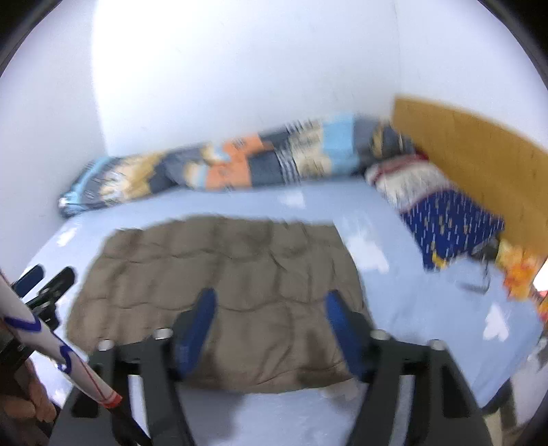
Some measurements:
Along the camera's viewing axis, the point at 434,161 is 0.718 metres out.
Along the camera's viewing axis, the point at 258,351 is 0.219 metres out.
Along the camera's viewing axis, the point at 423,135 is 0.761 metres out.
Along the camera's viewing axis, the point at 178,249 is 0.327 metres out.
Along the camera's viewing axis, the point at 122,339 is 0.216 metres out.
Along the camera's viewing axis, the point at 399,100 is 0.882 metres out.
